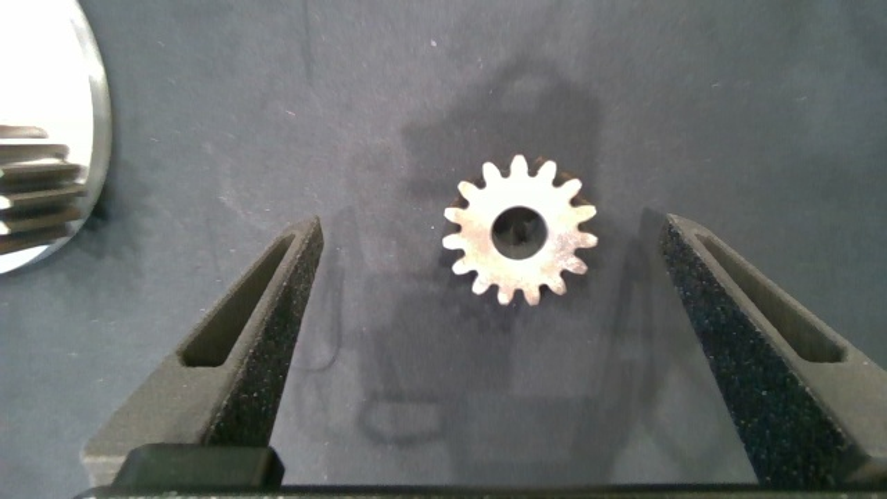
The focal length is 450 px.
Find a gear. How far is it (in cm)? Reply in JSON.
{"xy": [519, 237], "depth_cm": 14.5}
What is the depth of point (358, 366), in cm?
16.6
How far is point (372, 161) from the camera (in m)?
0.15
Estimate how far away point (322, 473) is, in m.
0.18
